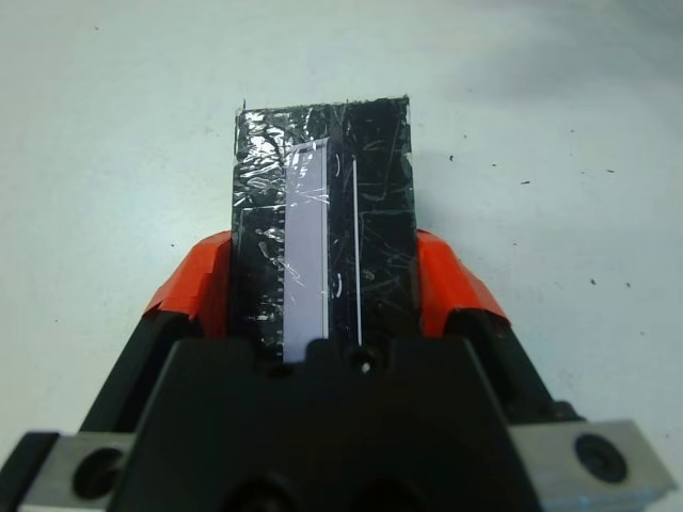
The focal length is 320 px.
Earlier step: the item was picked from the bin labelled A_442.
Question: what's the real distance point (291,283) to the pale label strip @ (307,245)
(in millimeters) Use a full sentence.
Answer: Measured in 3D, the distance from point (291,283) to the pale label strip @ (307,245) is 13 millimetres.

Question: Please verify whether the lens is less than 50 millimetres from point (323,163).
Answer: No.

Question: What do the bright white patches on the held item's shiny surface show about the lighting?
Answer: Glare from overhead light

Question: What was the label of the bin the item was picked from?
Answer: The item was picked from the bin labelled A_442.

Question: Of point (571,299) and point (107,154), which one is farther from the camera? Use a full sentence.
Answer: Comparing point (571,299) and point (107,154), the more distant object is point (107,154).

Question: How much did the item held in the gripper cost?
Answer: The photo can't show what the held item cost.

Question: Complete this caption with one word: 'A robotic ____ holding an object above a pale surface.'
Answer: Gripper

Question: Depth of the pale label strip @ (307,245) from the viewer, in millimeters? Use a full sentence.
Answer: From the lens, the pale label strip @ (307,245) is about 102 millimetres away.

